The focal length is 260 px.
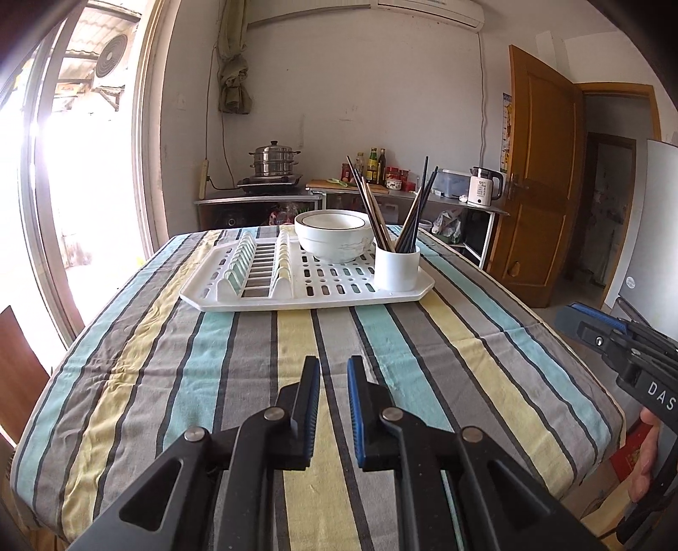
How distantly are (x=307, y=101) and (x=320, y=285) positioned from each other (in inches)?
64.49

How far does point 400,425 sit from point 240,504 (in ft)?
0.17

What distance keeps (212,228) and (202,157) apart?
1.498 feet

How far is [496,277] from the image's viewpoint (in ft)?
5.19

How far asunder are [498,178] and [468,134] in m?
0.54

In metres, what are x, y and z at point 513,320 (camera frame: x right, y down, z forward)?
(0.282, 0.038, 0.344)

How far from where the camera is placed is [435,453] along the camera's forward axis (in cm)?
6.4

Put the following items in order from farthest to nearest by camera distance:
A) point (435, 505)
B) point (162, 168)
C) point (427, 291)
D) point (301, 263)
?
point (162, 168)
point (301, 263)
point (427, 291)
point (435, 505)

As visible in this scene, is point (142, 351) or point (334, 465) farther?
point (142, 351)

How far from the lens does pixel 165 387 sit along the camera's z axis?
0.21m

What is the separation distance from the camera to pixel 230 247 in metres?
0.54

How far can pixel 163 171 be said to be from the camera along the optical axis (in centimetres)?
93.6

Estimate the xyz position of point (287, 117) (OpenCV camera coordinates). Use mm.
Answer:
(-332, -1214, 1443)

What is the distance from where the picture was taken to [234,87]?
1220 millimetres

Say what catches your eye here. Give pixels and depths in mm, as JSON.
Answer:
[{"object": "white drying rack", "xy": [297, 292], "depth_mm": 375}, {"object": "white bowl", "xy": [333, 237], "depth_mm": 417}, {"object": "striped cloth", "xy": [262, 347], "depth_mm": 278}, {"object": "white cup", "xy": [397, 268], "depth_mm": 365}]

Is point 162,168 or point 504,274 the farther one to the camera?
point 504,274

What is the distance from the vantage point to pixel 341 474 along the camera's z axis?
0.16 meters

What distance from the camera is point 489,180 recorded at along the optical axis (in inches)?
46.90
